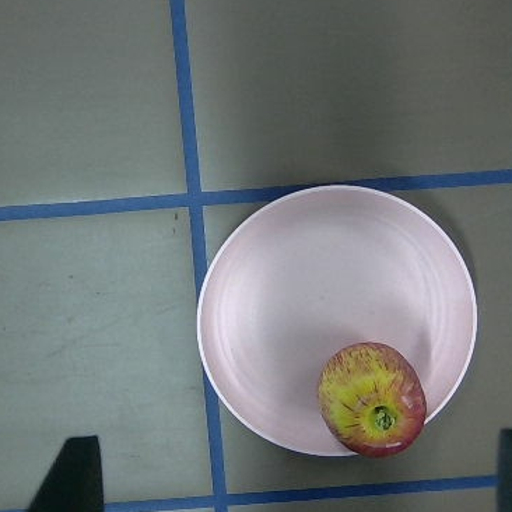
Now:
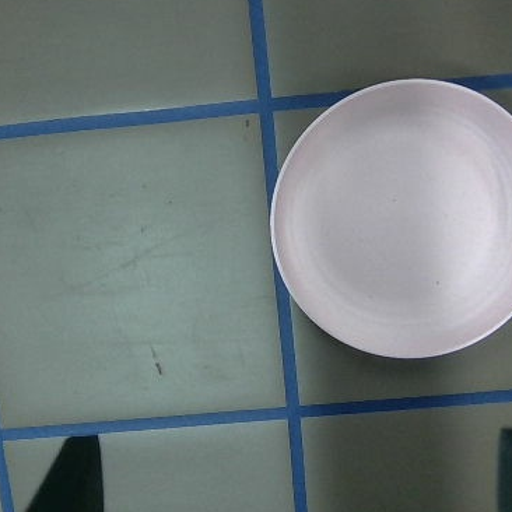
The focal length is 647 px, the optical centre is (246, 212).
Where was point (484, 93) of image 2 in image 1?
[408, 196]
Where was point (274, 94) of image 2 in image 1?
[205, 189]
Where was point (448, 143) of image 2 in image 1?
[375, 241]
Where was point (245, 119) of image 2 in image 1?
[174, 212]
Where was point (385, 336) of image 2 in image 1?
[311, 430]
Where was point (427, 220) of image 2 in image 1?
[354, 315]
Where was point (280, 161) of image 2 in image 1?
[209, 255]
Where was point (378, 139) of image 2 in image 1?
[306, 236]
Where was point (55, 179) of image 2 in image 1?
out of view
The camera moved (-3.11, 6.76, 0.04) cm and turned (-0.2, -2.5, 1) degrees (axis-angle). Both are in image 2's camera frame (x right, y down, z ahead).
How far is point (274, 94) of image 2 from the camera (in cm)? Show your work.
Same point in image 1: (205, 189)
Lens distortion: small
Without the rotation = (205, 189) rotated by (0.2, 2.5, -1) degrees = (233, 187)
Parallax in y = 187 - 94 = 93 px
Pixels from centre = 187 - 212 = -25 px
Depth = (focal length × move down - pixels from centre × move ahead) / parallax = (647 × 6.76 - (-25) × 0.04) / 93 = (4373.72 - (-1)) / 93 = 4374.72 / 93 = 47.0 cm
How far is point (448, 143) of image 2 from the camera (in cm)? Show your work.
Same point in image 1: (375, 241)
Lens distortion: small
Without the rotation = (375, 241) rotated by (0.2, 2.5, -1) degrees = (405, 236)
Parallax in y = 236 - 143 = 93 px
Pixels from centre = 236 - 212 = 24 px
Depth = (focal length × move down - pixels from centre × move ahead) / parallax = (647 × 6.76 - 24 × 0.04) / 93 = (4373.72 - 0.96) / 93 = 4372.76 / 93 = 47.0 cm
